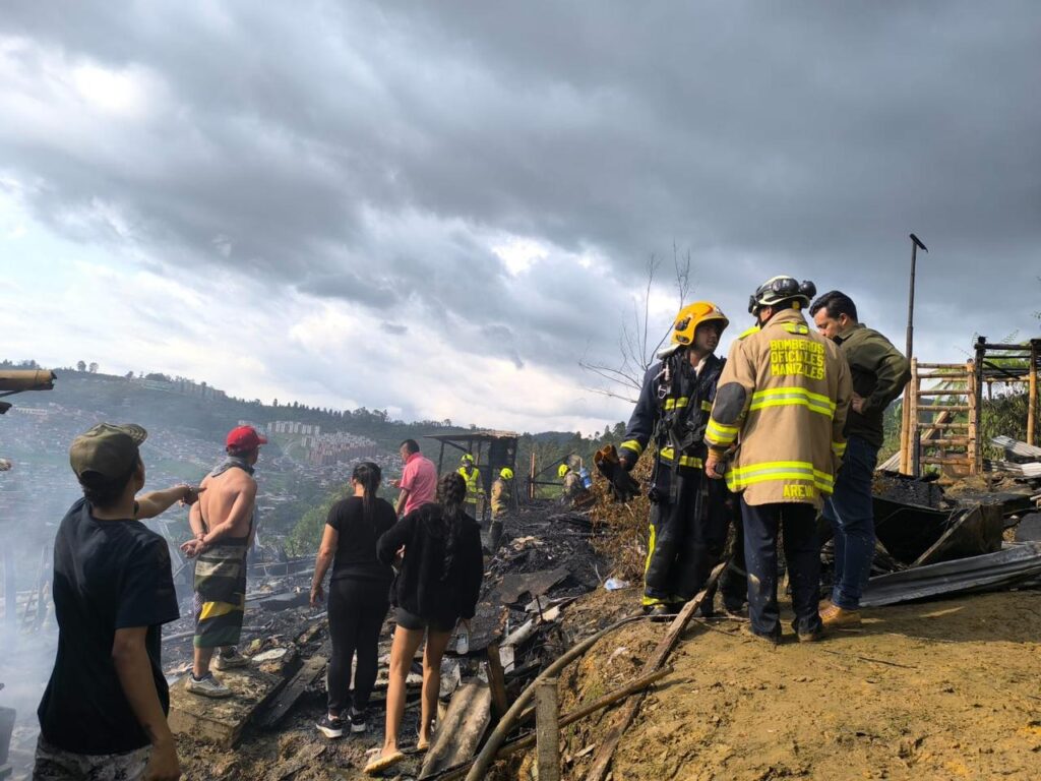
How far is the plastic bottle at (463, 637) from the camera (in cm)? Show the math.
Edge pixels: (463, 623), (462, 655)
Real size ≈ 31.2 cm
Apparent size = √((463 - 462)² + (655 - 623)²) = 32 px
Focal length ≈ 570 px
Depth = focal length × real size / apparent size = 570 × 31.2 / 32 = 555.8 cm
